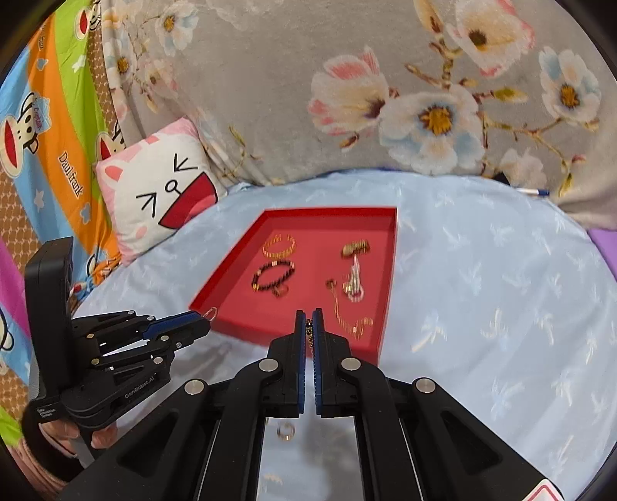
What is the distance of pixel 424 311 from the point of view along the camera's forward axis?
0.258 metres

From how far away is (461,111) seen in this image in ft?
1.018

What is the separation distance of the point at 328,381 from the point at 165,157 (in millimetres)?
685

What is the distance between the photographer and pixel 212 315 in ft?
1.027

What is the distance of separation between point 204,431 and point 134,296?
49.7 cm

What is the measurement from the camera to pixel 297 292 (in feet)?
1.085

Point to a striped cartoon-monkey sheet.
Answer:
(50, 127)

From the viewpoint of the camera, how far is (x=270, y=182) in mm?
648

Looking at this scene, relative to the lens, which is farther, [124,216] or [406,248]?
[124,216]

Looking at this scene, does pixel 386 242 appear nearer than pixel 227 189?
Yes

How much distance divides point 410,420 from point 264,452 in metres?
0.193

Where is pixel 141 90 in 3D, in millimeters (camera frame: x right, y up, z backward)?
(-545, 546, -474)

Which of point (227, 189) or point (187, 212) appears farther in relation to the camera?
point (227, 189)

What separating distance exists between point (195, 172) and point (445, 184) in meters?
0.613

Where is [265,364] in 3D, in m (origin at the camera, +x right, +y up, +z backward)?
(-0.016, -0.037, -0.077)

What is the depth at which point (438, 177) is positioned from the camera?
432mm

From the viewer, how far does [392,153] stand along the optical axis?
1.502 feet

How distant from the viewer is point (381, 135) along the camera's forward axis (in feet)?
1.416
